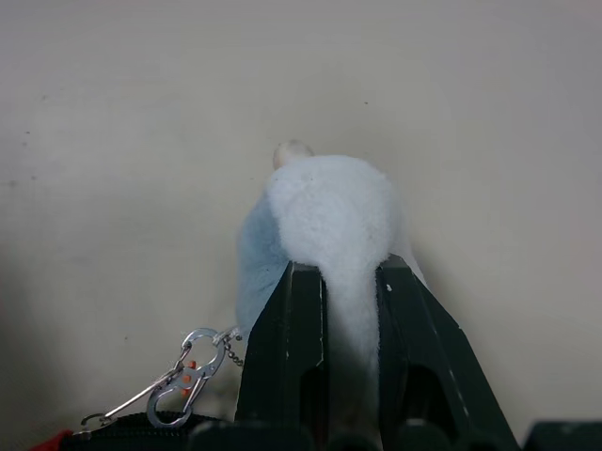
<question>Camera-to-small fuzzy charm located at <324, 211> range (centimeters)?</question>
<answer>around 8.3 cm</answer>
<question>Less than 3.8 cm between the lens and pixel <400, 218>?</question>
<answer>no</answer>
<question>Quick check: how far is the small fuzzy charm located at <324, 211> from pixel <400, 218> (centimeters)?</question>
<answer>around 2.2 cm</answer>
